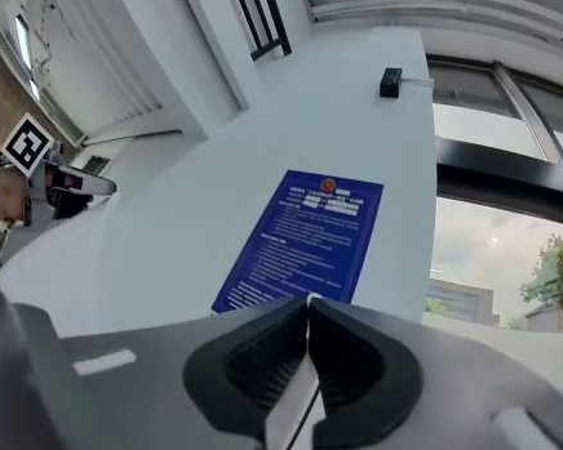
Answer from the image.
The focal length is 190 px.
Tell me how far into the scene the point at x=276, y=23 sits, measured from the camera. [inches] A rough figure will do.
~48 inches
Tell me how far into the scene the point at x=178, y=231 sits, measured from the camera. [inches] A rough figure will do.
~27 inches
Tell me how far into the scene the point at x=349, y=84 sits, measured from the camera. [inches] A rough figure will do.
~31 inches
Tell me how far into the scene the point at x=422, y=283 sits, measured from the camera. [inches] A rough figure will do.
~13 inches
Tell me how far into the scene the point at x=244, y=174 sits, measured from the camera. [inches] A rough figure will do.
~27 inches
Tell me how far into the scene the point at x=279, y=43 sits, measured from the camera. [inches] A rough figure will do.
~53 inches
